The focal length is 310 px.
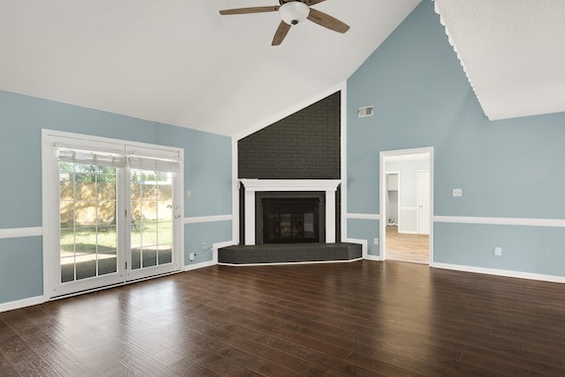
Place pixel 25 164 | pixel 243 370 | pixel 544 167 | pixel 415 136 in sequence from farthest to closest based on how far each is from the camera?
1. pixel 415 136
2. pixel 544 167
3. pixel 25 164
4. pixel 243 370

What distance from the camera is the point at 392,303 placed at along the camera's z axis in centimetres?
346

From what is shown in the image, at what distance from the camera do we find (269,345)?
99.2 inches

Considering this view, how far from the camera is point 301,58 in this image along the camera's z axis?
4979mm

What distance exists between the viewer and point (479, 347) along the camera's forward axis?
2.40m

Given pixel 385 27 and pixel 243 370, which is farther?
pixel 385 27

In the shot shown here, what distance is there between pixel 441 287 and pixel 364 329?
187 centimetres

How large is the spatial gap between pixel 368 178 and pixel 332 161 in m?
0.79

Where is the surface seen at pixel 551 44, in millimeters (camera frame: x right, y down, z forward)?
(2068, -1109, 2301)

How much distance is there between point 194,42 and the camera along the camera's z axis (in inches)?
149

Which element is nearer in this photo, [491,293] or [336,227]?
[491,293]

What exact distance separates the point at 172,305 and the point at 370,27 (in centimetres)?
511

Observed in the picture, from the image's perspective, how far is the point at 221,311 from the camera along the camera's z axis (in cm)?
333

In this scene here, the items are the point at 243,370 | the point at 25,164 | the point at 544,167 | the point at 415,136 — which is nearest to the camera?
the point at 243,370

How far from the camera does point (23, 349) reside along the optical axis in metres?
2.57

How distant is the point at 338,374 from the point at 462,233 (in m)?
3.81

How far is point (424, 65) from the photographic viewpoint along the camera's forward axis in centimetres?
523

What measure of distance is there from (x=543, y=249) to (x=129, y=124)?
6171 millimetres

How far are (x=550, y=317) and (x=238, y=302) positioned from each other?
3243 mm

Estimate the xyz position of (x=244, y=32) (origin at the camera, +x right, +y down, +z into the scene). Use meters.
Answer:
(-0.48, -2.01, 4.00)

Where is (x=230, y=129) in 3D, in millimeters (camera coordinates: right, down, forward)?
(-962, -1098, 5767)

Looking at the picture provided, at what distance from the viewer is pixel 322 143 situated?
618 cm

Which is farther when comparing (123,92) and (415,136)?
(415,136)
